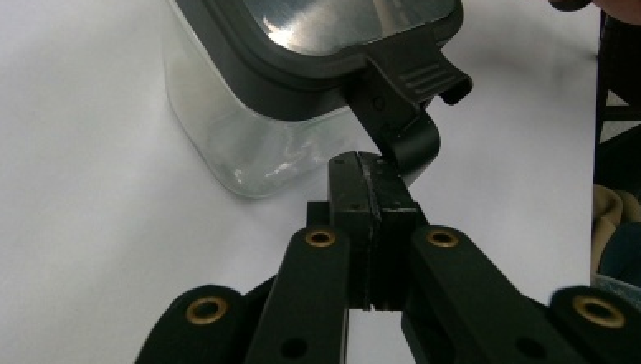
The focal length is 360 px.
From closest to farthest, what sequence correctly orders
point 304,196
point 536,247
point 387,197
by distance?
point 387,197 < point 304,196 < point 536,247

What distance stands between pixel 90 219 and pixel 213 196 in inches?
1.77

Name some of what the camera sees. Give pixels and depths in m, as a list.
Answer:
- hinged side latch [405,103]: 0.082 m

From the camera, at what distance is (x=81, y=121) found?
0.143 metres

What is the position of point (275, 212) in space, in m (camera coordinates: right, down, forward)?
(-0.020, 0.013, 0.154)

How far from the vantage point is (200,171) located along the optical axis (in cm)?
15.1

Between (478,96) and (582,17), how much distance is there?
0.565ft

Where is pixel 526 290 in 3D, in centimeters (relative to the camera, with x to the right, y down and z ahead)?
(10.3, 5.4, 17.8)

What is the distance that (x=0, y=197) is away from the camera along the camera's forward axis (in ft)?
0.410

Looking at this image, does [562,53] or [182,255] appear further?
[562,53]

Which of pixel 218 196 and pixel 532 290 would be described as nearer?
pixel 218 196

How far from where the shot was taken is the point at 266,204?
6.08 inches

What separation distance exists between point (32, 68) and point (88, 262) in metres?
0.086

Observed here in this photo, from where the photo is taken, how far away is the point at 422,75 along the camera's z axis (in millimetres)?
85

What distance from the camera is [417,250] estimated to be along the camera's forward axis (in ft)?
0.233

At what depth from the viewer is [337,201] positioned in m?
0.084

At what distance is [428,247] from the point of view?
2.79 inches

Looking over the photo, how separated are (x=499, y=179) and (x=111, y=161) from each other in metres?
0.194
